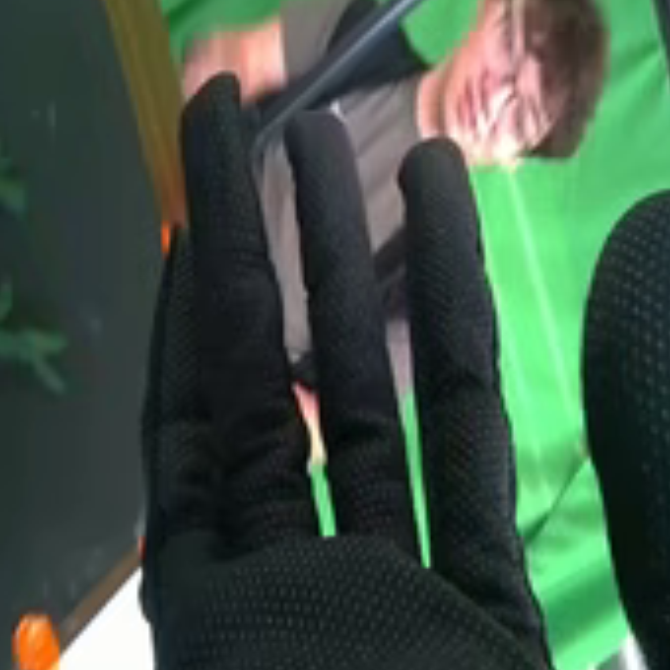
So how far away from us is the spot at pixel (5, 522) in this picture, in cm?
Around 19.6 cm
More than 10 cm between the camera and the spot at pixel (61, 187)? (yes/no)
Yes
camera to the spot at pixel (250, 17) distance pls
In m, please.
Around 1.379 m
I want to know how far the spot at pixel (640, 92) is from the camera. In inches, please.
Around 51.6 in
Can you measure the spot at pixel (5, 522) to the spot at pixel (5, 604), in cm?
Around 2.1 cm
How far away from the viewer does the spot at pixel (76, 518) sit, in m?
Around 0.232 m
